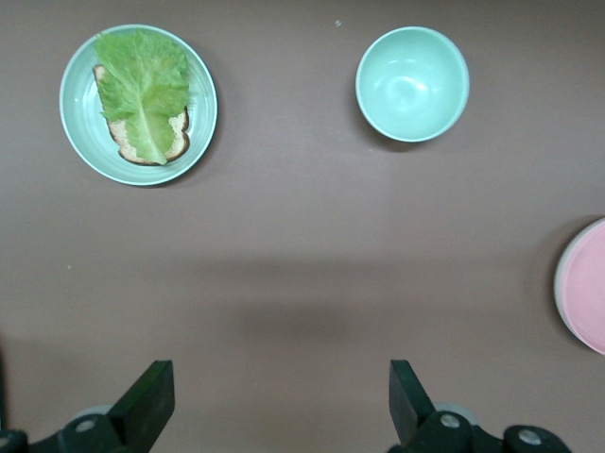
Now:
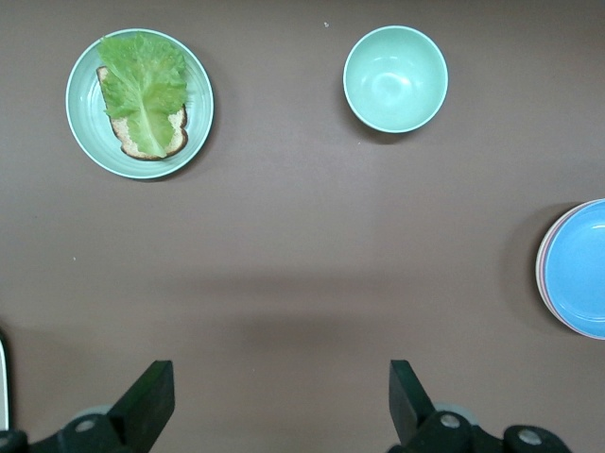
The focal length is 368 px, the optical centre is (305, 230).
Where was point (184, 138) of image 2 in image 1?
[186, 142]
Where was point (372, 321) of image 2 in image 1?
[381, 337]
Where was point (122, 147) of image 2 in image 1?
[120, 151]
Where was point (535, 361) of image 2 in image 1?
[549, 381]
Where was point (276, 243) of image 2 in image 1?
[281, 255]
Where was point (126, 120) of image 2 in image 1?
[124, 122]
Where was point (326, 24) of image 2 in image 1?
[338, 22]
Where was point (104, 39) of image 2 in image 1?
[101, 35]
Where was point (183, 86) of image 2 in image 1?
[185, 87]
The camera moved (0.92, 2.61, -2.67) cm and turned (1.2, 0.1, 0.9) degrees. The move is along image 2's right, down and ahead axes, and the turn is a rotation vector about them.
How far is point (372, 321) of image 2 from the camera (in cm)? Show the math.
Same point in image 1: (381, 337)
Lens distortion: small
With the camera's turn undone = (381, 337) rotated by (-1.2, -0.1, -0.9) degrees = (383, 344)
Disparity in y = 344 - 321 = 23 px
Pixels from centre = 344 - 230 = 114 px
Depth = (focal length * move down - pixels from centre * move ahead) / disparity = (368 * 2.61 - 114 * (-2.67)) / 23 = (960.48 - (-304.38)) / 23 = 1264.86 / 23 = 55.0 cm
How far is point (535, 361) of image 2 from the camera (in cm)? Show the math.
Same point in image 1: (549, 381)
Lens distortion: small
With the camera's turn undone = (549, 381) rotated by (-1.2, -0.1, -0.9) degrees = (553, 386)
Disparity in y = 386 - 361 = 25 px
Pixels from centre = 386 - 230 = 156 px
Depth = (focal length * move down - pixels from centre * move ahead) / disparity = (368 * 2.61 - 156 * (-2.67)) / 25 = (960.48 - (-416.52)) / 25 = 1377 / 25 = 55.1 cm
